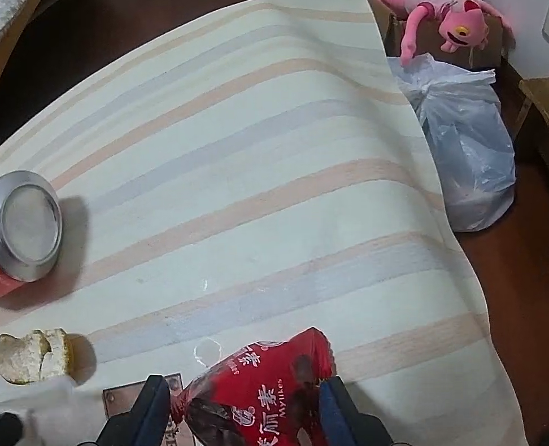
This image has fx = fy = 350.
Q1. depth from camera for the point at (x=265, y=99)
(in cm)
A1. Estimated at 19 cm.

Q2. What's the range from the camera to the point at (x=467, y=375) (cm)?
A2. Depth: 12 cm.

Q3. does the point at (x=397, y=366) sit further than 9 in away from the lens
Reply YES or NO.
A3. NO.

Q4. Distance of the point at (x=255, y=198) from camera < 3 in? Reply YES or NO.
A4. NO.

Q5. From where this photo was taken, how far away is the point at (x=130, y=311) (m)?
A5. 0.16 m or so.

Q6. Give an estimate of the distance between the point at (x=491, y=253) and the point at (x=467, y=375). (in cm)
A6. Roughly 51 cm.

